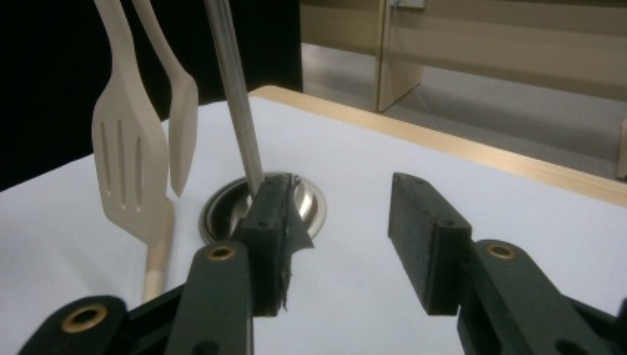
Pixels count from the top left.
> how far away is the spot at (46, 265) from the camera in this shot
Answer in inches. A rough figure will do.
13
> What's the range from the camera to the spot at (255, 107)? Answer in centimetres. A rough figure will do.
60
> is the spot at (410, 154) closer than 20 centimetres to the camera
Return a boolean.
False
